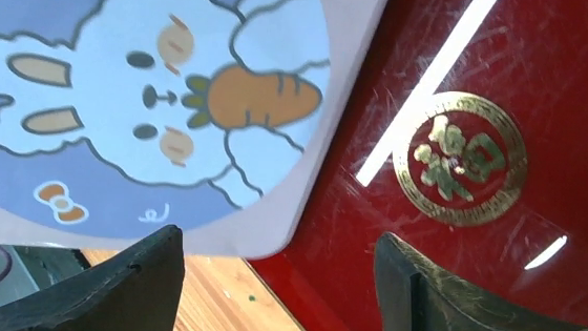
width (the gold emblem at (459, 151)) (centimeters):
5
